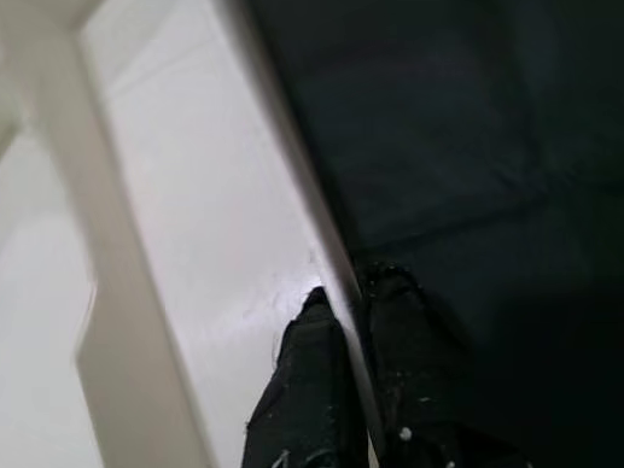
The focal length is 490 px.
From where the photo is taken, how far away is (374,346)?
0.243 ft

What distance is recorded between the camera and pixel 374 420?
0.237 ft

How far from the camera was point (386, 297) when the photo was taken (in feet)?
0.272

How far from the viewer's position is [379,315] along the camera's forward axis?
0.079m
